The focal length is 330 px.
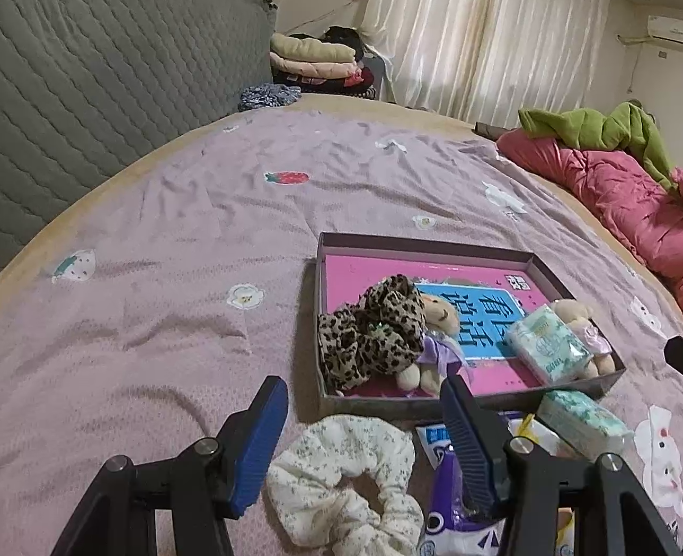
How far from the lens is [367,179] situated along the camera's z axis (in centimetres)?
57.1

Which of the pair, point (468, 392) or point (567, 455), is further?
point (567, 455)

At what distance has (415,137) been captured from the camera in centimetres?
89.5

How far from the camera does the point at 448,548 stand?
13.2 centimetres

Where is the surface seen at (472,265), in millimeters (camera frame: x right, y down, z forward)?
(174, -19, 410)

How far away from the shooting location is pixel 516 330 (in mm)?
276

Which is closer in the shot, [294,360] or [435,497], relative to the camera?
[435,497]

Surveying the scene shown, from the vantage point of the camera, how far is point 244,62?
1.11 meters

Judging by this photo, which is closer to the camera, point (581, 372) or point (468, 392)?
point (468, 392)

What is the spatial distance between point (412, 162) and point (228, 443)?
0.71 metres

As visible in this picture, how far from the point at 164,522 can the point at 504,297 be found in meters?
0.40

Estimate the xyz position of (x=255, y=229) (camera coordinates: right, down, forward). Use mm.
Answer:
(-110, -61, 403)

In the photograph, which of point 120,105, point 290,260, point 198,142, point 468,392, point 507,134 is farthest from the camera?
point 507,134

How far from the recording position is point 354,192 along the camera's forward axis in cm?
52.4

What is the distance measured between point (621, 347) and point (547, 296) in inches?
5.19

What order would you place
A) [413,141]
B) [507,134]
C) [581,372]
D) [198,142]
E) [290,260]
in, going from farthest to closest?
[507,134] → [413,141] → [198,142] → [290,260] → [581,372]

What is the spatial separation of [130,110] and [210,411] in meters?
0.68

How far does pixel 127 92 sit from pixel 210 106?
0.44 meters

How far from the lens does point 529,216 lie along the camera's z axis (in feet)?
1.83

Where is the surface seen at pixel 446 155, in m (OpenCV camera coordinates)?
(0.271, -0.326, 0.786)

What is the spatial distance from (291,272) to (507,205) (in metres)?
0.47

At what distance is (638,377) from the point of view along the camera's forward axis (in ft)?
0.88

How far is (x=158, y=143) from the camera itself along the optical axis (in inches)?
26.17
